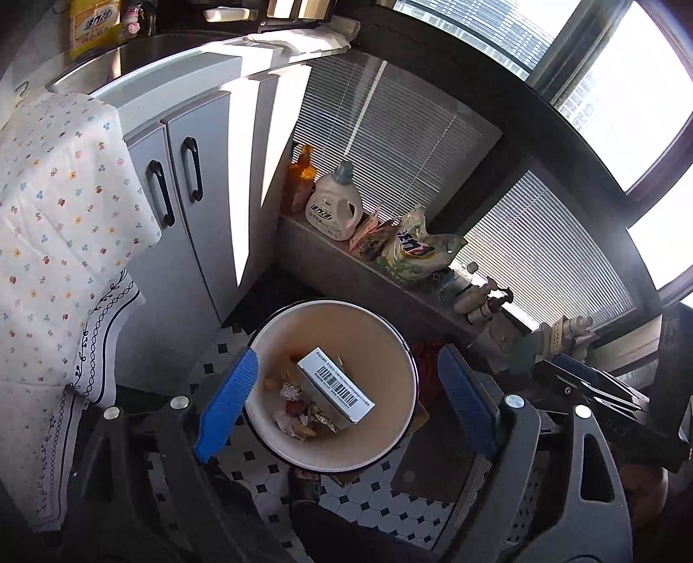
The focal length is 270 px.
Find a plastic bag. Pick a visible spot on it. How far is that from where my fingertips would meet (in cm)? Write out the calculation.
Where the fingertips would meet: at (345, 347), depth ≈ 13.1 cm
Plastic bag: at (412, 255), depth ≈ 71.5 cm
Ahead = object depth - fingertip depth = 71.5 - 13.1 = 58.4 cm
Right of the fingertips ≈ 18.4 cm
Down from the fingertips ≈ -9.7 cm
Straight-line distance = √(ahead² + right² + down²) = √(58.4² + 18.4² + (-9.7)²) = 62.0 cm
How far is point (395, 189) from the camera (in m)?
0.73
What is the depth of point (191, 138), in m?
0.28
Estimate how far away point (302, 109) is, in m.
0.64
